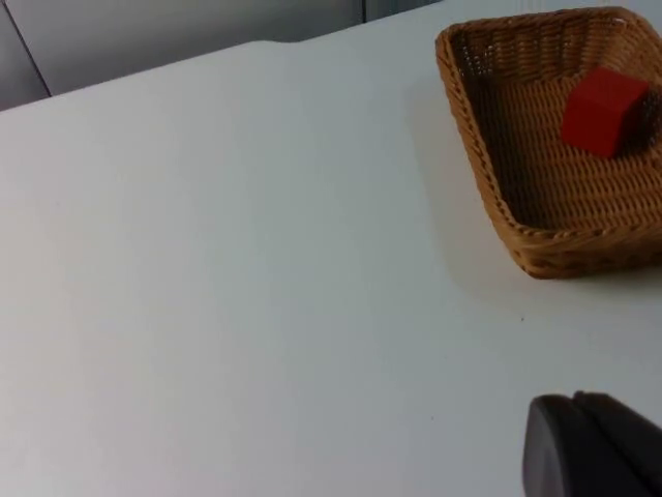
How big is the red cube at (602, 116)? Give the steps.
Actual size ≈ 7.2 cm
Edge pixels: (591, 151), (617, 73)
Apparent size = sqrt((617 - 591)^2 + (151 - 73)^2) = 82 px
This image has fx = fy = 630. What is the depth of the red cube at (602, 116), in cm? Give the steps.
Distance from the camera = focal length * actual size / apparent size = 630 * 7.2 / 82 = 55.3 cm
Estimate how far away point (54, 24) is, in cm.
69.0
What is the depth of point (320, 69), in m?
0.71
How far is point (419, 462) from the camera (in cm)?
41.4
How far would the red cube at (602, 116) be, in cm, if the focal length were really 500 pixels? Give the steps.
Distance from the camera = focal length * actual size / apparent size = 500 * 7.2 / 82 = 43.9 cm
